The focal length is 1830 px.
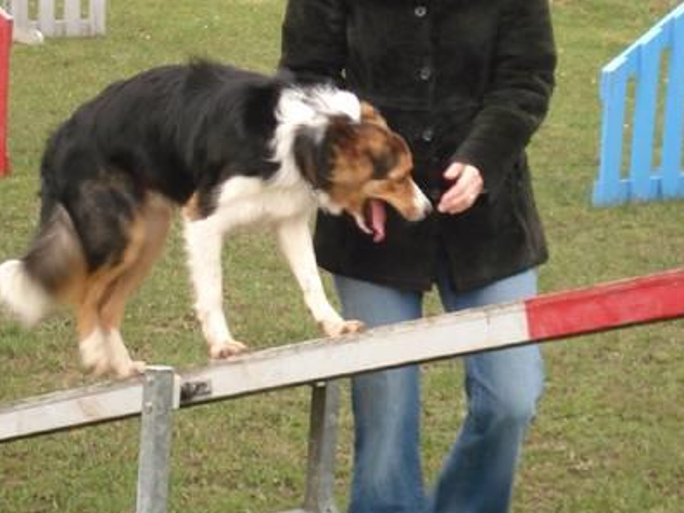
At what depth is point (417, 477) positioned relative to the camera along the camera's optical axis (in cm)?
436

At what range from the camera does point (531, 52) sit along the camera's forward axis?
419 centimetres

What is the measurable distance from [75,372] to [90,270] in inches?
89.4

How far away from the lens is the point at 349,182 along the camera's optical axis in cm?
391

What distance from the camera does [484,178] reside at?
4.04 m

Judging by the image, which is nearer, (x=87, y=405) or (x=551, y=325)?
(x=551, y=325)

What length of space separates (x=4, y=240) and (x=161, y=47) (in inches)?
237

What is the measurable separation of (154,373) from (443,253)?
78 cm

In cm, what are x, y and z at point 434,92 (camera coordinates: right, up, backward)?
(21, 38, -419)

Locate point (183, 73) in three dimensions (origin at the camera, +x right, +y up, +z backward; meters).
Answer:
(-0.36, 0.42, -4.16)

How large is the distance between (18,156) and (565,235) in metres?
3.22

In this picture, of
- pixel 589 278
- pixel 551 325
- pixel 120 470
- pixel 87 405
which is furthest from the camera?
pixel 589 278

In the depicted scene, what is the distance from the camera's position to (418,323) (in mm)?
3555

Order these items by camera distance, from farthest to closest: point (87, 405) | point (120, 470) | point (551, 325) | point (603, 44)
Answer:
point (603, 44), point (120, 470), point (87, 405), point (551, 325)

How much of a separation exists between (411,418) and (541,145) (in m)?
6.80

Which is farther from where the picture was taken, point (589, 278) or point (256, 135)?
point (589, 278)

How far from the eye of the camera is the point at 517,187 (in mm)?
4258

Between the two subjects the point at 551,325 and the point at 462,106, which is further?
the point at 462,106

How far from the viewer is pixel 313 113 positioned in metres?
3.88

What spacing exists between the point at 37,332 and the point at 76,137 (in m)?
2.80

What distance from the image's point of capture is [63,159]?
4.26 metres

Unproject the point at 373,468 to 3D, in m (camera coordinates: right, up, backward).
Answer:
(0.08, -0.50, -4.34)

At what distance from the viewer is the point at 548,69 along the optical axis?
4228 millimetres
